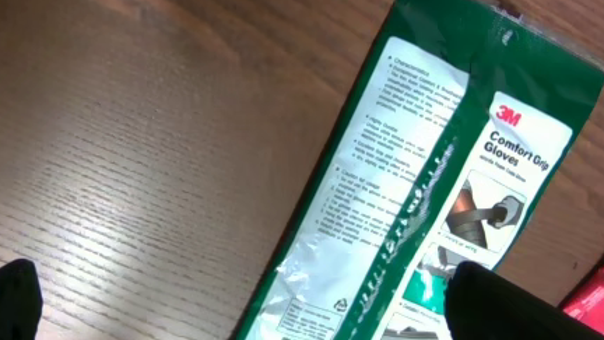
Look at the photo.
Would a 0.1 meters advance of the TCP along its approach vector fall short of the teal pack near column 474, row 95?
Options: No | Yes
Yes
Relative to the TCP, is the teal pack off to the right?
Options: No | Yes
Yes
